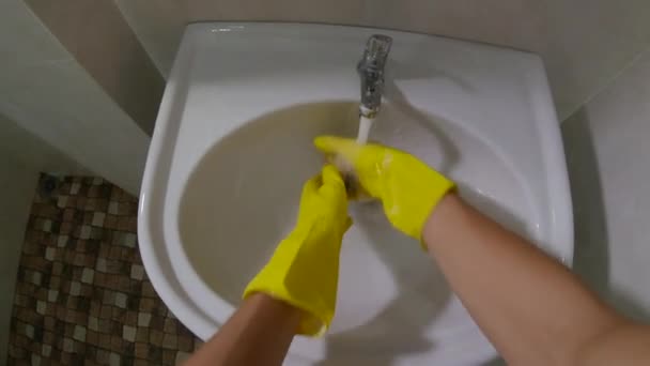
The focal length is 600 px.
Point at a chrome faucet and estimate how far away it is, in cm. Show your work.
Pixel: (373, 73)
Edge pixels: (367, 117), (378, 34)
Apparent size = sqrt((378 - 367)^2 + (117 - 34)^2) = 84 px
Real size: about 11.2 cm
Distance = focal length * real size / apparent size = 600 * 11.2 / 84 = 80.0 cm
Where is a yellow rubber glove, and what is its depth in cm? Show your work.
Pixel: (310, 255)
Edge pixels: (299, 332), (331, 165)
Apparent size = sqrt((331 - 299)^2 + (332 - 165)^2) = 170 px
Real size: about 23.5 cm
Distance = focal length * real size / apparent size = 600 * 23.5 / 170 = 82.9 cm
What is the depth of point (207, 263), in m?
0.857
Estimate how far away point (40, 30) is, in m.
0.811
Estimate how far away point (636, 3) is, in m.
0.794
